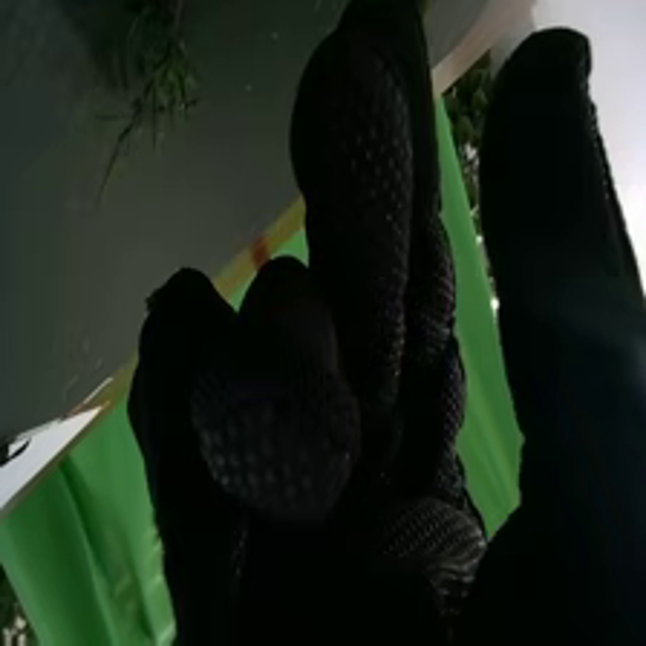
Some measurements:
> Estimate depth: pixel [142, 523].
Roughly 121.7 centimeters.
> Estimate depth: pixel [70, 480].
Roughly 118.5 centimeters.
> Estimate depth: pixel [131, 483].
Roughly 121.5 centimeters.
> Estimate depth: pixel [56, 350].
Roughly 17.3 centimeters.
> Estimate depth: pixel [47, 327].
Roughly 15.2 centimeters.
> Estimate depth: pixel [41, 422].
Roughly 23.0 centimeters.
